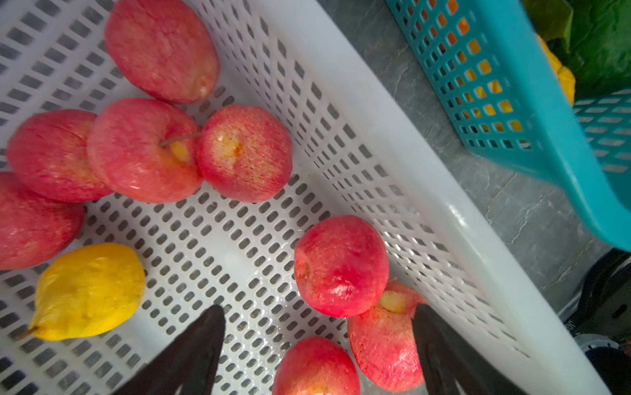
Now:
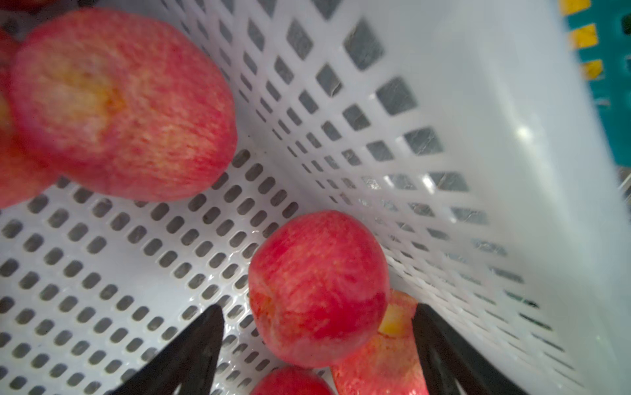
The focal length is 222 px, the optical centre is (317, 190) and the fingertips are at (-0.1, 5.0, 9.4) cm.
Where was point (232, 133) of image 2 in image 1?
[290, 164]
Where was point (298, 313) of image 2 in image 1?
[323, 271]
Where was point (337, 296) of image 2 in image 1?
[347, 263]
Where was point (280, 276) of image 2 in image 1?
[313, 249]
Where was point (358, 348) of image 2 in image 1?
[362, 304]
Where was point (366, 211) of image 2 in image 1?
[373, 216]
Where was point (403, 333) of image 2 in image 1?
[402, 311]
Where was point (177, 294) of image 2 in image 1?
[247, 269]
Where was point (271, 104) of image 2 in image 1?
[313, 148]
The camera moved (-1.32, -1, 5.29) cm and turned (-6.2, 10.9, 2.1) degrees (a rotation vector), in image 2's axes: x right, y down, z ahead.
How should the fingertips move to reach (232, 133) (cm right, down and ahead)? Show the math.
Same point in image 1: (290, 164)
Lens distortion: small
Corrected for the turn = (290, 164) rotated by (6.2, -10.9, -2.1) degrees = (243, 139)
Shift in x = 243 - 232 = 11 px
Pixels from centre = 243 - 317 = -74 px
Depth = (focal length · move right - pixels from centre · move ahead) / shift = (222 · (-1.32) - (-74) · 5.29) / 11 = (-293.04 - (-391.46)) / 11 = 98.42 / 11 = 8.9 cm
Right of the camera = (x - centre x) · depth / focal length = (232 - 317) · 8.9 / 222 = -3.4 cm
Down from the camera = (y - centre y) · depth / focal length = (133 - 190) · 8.9 / 222 = -2.3 cm
Offset = (right, down, depth) - fingertips = (-3.4, -2.3, 8.9) - (-0.1, 5.0, 9.4) = (-3.3, -7.3, -0.5) cm
Would the fingertips close on that exact spot? no
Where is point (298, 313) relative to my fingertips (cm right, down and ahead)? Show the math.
Same point in image 1: (323, 271)
Lens distortion: small
Corrected for the turn = (323, 271) rotated by (6.2, -10.9, -2.1) degrees = (283, 246)
Shift in y = 246 - 313 = -67 px
Pixels from centre = 246 - 190 = 56 px
Depth = (focal length · move down - pixels from centre · move ahead) / shift = (222 · (-1) - 56 · 5.29) / (-67) = (-222 - 296.24) / (-67) = -518.24 / (-67) = 7.7 cm
Right of the camera ≈ -0.7 cm
Down from the camera ≈ 4.0 cm
Offset = (right, down, depth) - fingertips = (-0.7, 4.0, 7.7) - (-0.1, 5.0, 9.4) = (-0.6, -1.0, -1.7) cm
Would the fingertips close on that exact spot? maybe
